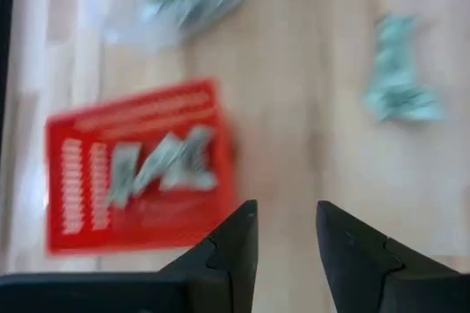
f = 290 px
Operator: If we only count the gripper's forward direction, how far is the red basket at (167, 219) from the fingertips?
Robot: 0.122 m.
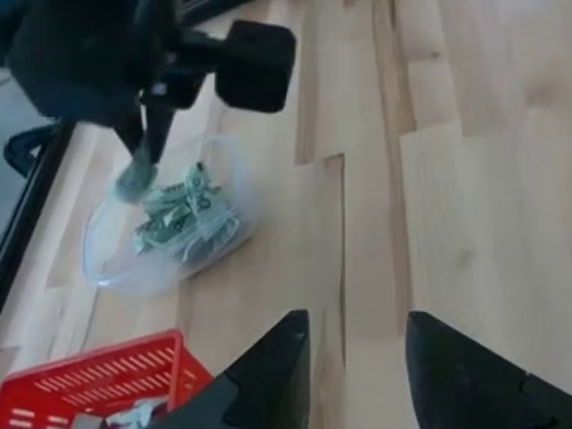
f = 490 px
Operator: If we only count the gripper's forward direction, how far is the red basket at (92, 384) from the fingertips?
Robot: 0.174 m.
